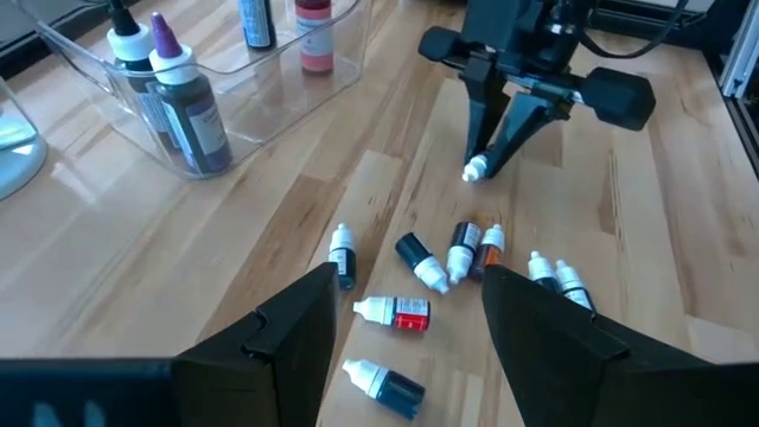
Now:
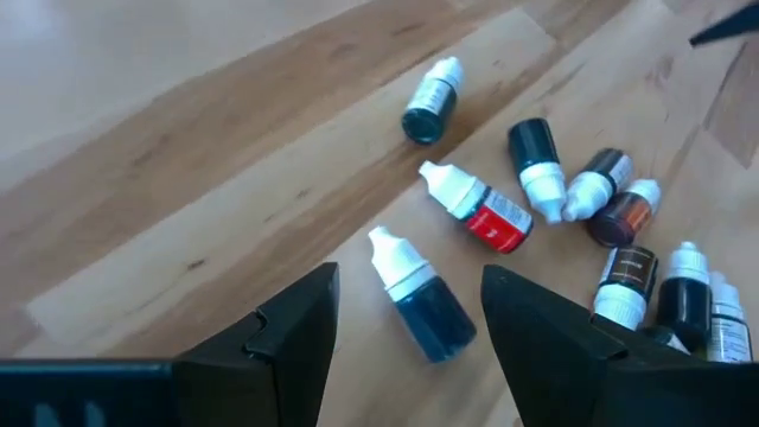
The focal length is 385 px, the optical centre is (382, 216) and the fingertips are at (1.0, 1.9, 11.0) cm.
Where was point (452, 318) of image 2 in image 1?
[410, 389]
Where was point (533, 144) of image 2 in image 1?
[411, 252]
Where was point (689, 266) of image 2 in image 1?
[538, 269]
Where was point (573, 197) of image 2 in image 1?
[450, 270]
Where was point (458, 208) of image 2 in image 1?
[385, 319]
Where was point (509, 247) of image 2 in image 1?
[424, 326]
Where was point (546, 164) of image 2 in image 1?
[424, 260]
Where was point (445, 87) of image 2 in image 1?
[343, 251]
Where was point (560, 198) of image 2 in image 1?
[442, 276]
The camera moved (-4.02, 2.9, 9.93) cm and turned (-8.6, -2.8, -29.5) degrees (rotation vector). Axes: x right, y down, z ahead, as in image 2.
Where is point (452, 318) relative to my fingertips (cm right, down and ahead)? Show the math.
Same point in image 1: (410, 389)
Lens distortion: small
With the camera's turn undone = (410, 389) rotated by (8.6, 2.8, 29.5) degrees = (356, 322)
Disparity in x = 356 - 452 = -96 px
Pixels from centre = 356 - 382 = -26 px
Depth = (focal length × move right - pixels from centre × move ahead) / disparity = (385 × (-4.02) - (-26) × 9.93) / (-96) = (-1547.7 - (-258.18)) / (-96) = -1289.52 / (-96) = 13.4 cm
Right of the camera = (x - centre x) × depth / focal length = (452 - 382) × 13.4 / 385 = 2.4 cm
Down from the camera = (y - centre y) × depth / focal length = (318 - 216) × 13.4 / 385 = 3.6 cm
Offset = (right, down, depth) - fingertips = (2.4, 3.6, 13.4) - (1.0, 1.9, 11.0) = (1.4, 1.7, 2.4) cm
If I closed now, would that point be between the fingertips? no
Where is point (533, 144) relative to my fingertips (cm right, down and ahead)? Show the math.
Same point in image 1: (411, 252)
Lens distortion: small
With the camera's turn undone = (411, 252) rotated by (8.6, 2.8, 29.5) degrees = (422, 211)
Disparity in x = 422 - 533 = -111 px
Pixels from centre = 422 - 382 = 40 px
Depth = (focal length × move right - pixels from centre × move ahead) / disparity = (385 × (-4.02) - 40 × 9.93) / (-111) = (-1547.7 - 397.2) / (-111) = -1944.9 / (-111) = 17.5 cm
Right of the camera = (x - centre x) × depth / focal length = (533 - 382) × 17.5 / 385 = 6.9 cm
Down from the camera = (y - centre y) × depth / focal length = (144 - 216) × 17.5 / 385 = -3.3 cm
Offset = (right, down, depth) - fingertips = (6.9, -3.3, 17.5) - (1.0, 1.9, 11.0) = (5.9, -5.2, 6.5) cm
If I closed now, would that point be between the fingertips? no
